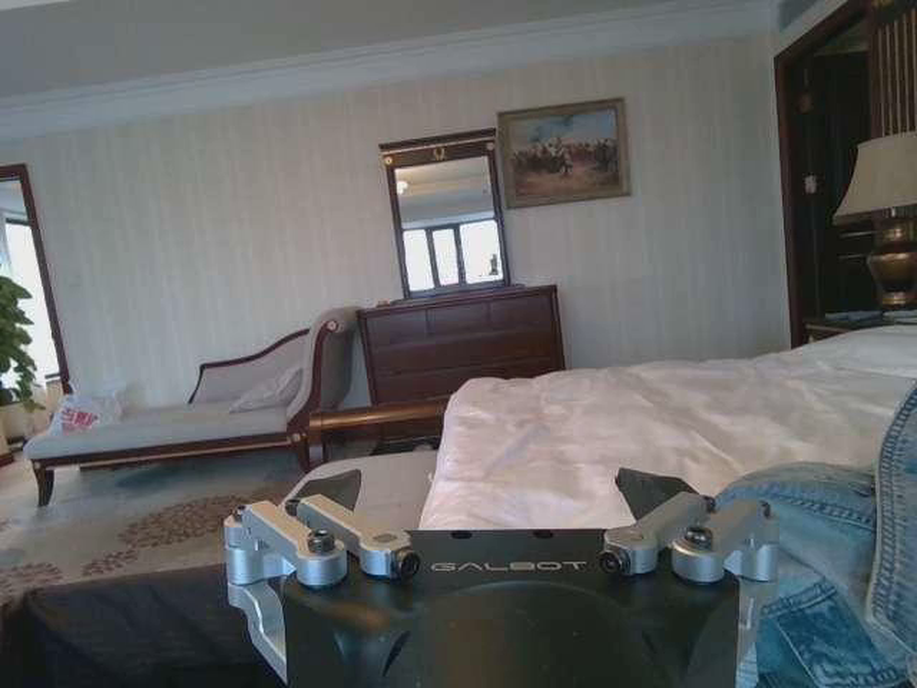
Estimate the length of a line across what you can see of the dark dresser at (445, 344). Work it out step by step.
True span ≈ 113.5 cm
Edges: (365, 357), (560, 327)
Span in pixels = √((560 − 365)² + (357 − 327)²) = 197 px
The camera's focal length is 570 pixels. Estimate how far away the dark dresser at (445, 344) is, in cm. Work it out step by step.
Depth = focal length × true span ÷ span in pixels = 570 × 113.5 ÷ 197 = 328.4 cm
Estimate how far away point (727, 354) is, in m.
3.758
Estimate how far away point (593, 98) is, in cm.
359.8
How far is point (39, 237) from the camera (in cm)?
370.4
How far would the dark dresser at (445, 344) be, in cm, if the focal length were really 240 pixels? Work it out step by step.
Depth = focal length × true span ÷ span in pixels = 240 × 113.5 ÷ 197 = 138.3 cm
